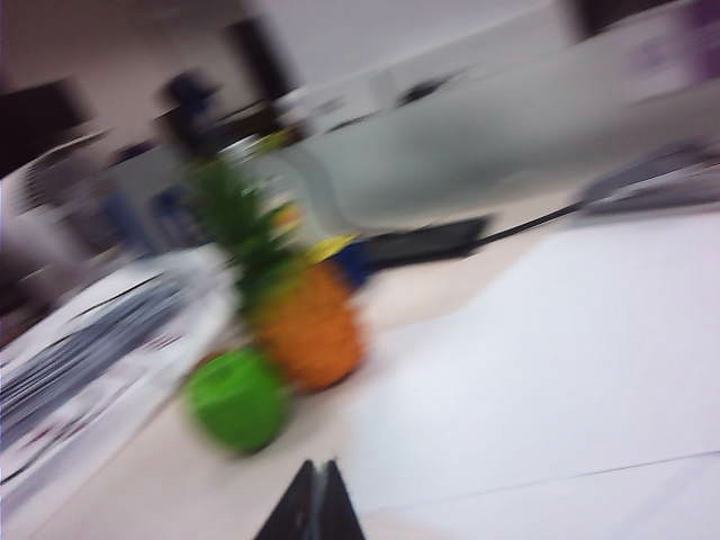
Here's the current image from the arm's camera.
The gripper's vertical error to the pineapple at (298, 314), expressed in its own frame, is 16.8 cm down.
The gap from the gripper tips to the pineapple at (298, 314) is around 32.5 cm.
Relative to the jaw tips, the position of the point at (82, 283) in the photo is higher.
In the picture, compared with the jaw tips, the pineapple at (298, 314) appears higher.
